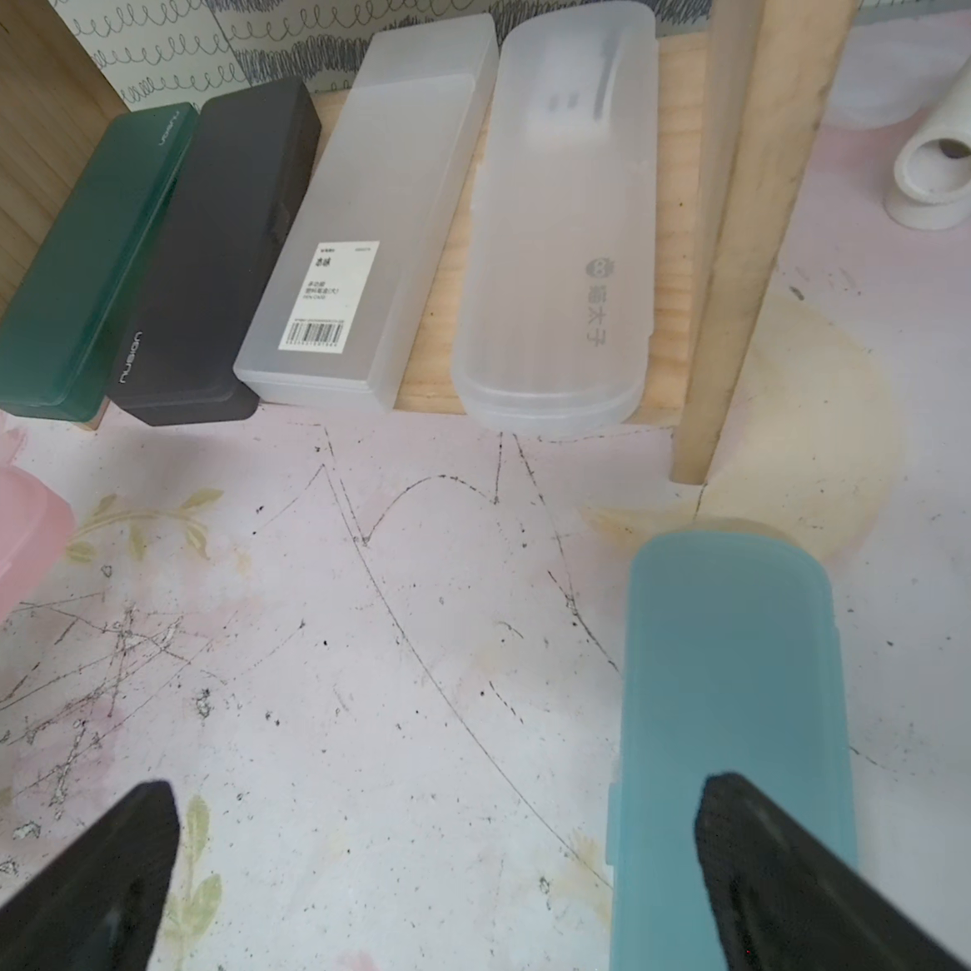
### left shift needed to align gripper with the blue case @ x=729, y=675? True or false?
false

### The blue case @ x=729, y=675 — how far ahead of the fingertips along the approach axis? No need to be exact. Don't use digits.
ten centimetres

